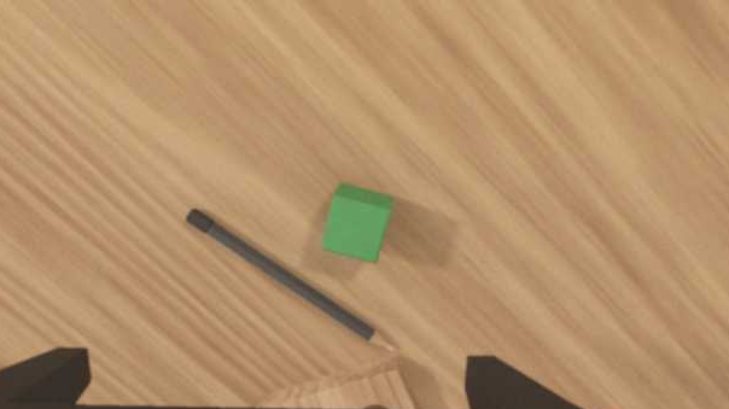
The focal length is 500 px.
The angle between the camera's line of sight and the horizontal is 73 deg.
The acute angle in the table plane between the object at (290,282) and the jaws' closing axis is 34 deg.
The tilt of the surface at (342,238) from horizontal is 0 deg.
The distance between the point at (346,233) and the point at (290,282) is 0.050 m.
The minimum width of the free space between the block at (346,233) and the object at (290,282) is 0.029 m.
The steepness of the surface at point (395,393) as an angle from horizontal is 0 deg.
